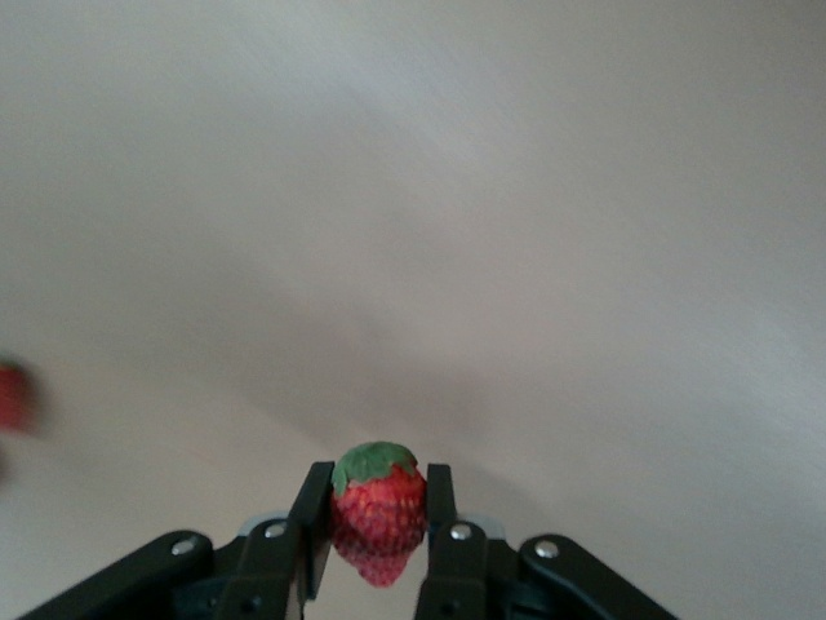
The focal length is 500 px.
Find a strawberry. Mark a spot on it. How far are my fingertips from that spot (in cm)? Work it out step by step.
Where the fingertips would meet: pixel (383, 494), depth ~ 16.4 cm
Strawberry: pixel (377, 503), depth ~ 13.2 cm
Ahead = object depth - fingertip depth = 13.2 - 16.4 = -3.2 cm
Right of the fingertips ~ 0.1 cm
Down from the fingertips ~ -0.9 cm
Straight-line distance = sqrt(ahead**2 + right**2 + down**2) = sqrt((-3.2)**2 + 0.1**2 + (-0.9)**2) = 3.3 cm
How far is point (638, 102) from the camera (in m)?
0.170
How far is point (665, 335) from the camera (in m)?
0.178
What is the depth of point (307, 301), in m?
0.200
